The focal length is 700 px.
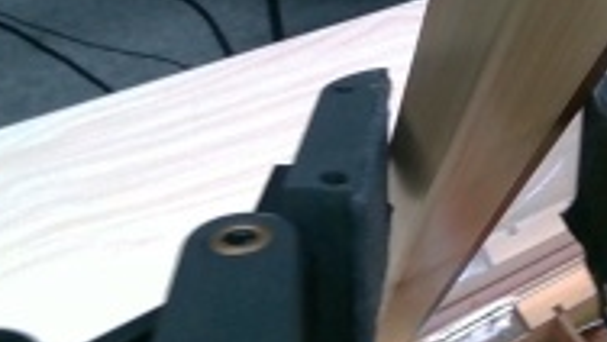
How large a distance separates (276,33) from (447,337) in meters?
1.056

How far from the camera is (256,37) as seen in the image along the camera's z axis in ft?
4.666

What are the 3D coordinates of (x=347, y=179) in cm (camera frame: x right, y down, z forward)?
(0.5, 0.1, 7.9)

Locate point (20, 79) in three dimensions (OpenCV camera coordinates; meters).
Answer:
(-0.511, -0.175, 1.391)

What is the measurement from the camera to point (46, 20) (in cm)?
149.6

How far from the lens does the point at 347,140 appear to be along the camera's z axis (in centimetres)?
8.6

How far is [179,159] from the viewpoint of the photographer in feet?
1.362

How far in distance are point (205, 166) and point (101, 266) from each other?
0.074m

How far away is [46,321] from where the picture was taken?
0.361 metres

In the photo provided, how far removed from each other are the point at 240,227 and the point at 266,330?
0.015 metres

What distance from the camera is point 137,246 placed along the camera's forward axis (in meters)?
0.381

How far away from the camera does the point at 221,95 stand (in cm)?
44.4

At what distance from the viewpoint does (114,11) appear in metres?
1.503

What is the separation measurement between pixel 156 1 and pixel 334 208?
151.4 cm

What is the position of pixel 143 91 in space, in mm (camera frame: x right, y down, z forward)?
(-96, -50, 452)

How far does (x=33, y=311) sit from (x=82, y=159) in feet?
0.302

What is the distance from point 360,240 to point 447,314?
0.183 meters

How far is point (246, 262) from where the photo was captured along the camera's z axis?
6.8 centimetres
